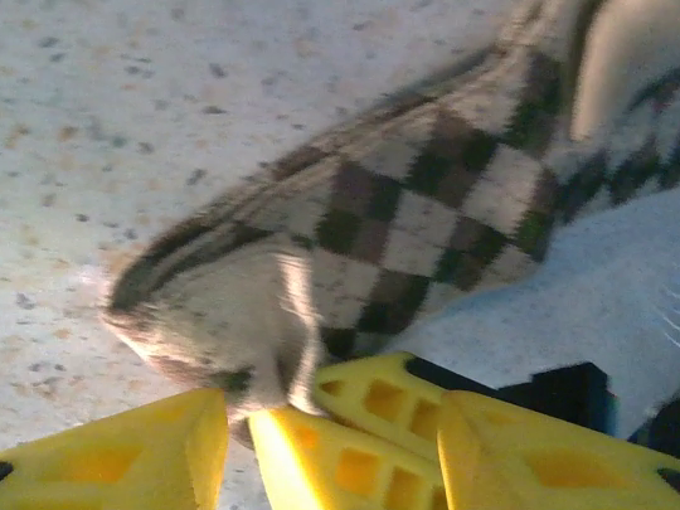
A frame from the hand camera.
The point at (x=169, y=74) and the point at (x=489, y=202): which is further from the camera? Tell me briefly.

The farther one is the point at (x=489, y=202).

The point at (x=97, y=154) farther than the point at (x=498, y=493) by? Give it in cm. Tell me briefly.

It's 2.3 cm farther away.

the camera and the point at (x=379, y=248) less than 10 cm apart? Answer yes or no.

no

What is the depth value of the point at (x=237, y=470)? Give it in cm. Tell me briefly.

Somewhere near 17.0 cm.

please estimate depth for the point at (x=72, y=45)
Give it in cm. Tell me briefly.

Depth: 7.5 cm.

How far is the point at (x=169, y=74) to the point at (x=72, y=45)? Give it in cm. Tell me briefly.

Approximately 1.6 cm.

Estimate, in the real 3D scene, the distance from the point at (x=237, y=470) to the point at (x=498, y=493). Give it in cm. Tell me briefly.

roughly 12.8 cm

